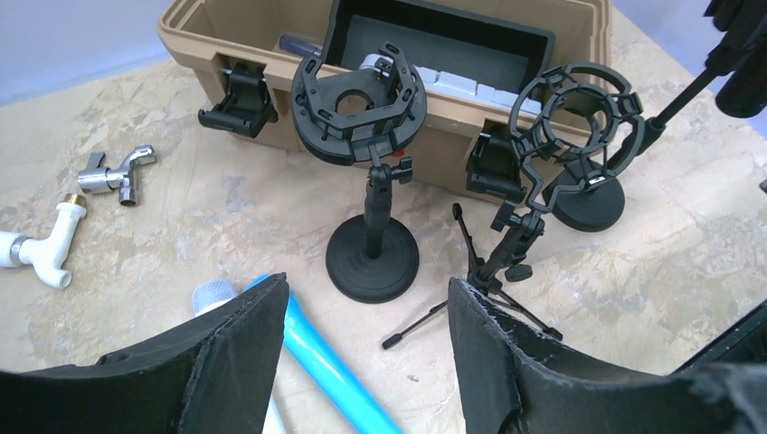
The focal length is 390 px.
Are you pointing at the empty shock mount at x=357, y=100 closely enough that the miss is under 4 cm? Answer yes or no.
no
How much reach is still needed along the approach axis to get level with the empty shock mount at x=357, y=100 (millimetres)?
about 245 mm
